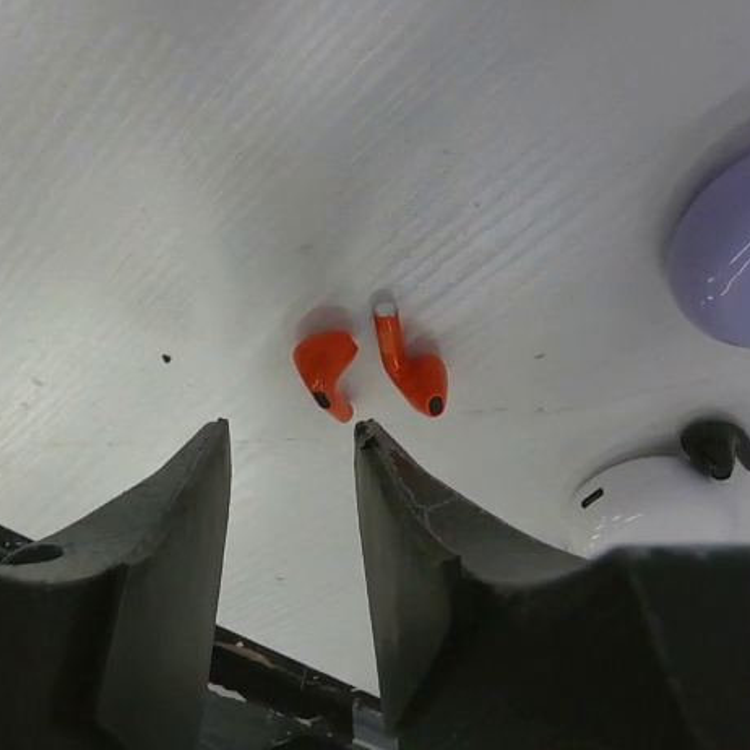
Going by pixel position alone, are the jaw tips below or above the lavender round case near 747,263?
Below.

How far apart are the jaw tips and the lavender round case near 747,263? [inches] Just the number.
4.0

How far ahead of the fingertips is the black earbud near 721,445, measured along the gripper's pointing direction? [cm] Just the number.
1.2

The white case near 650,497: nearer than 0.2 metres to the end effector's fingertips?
Yes.

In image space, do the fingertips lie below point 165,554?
No.

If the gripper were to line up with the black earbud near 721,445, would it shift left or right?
right

